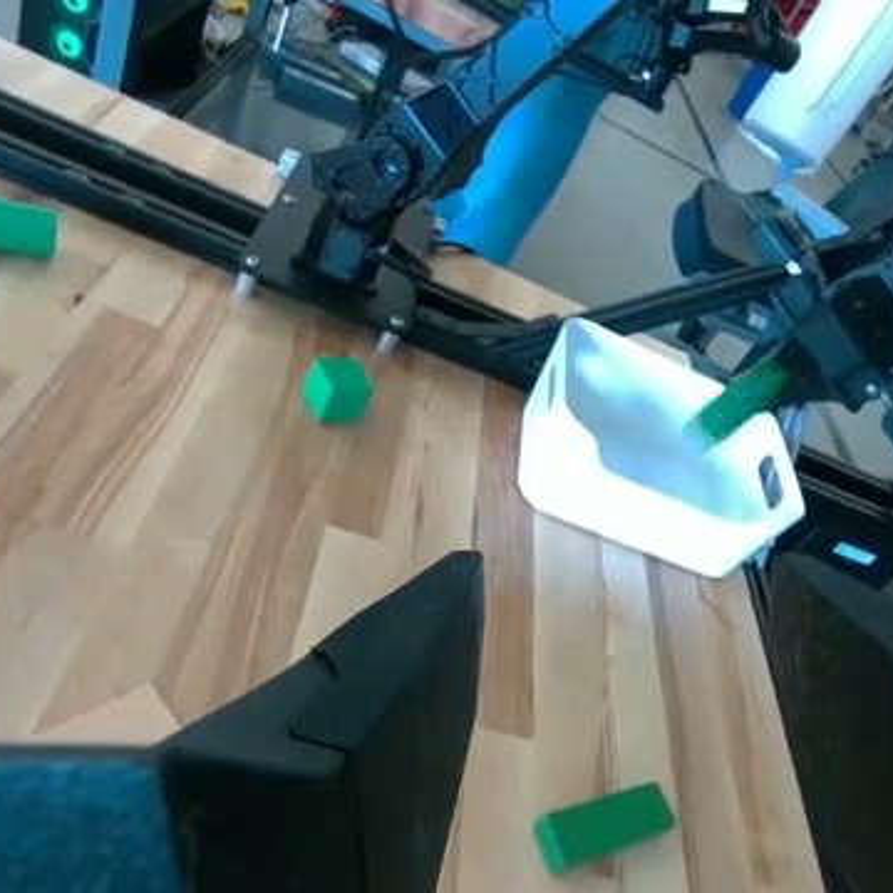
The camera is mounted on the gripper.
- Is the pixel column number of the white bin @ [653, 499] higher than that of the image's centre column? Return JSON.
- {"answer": "yes"}
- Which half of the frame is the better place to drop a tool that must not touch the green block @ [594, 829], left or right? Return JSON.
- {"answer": "left"}
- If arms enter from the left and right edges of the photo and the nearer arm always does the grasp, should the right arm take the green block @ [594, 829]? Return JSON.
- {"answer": "yes"}
